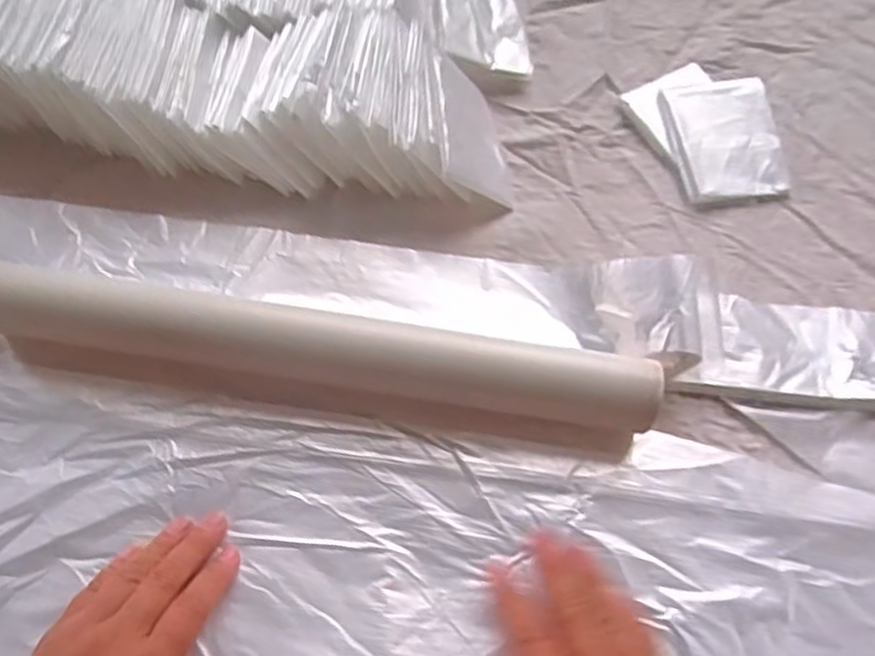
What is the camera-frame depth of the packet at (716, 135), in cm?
46.1
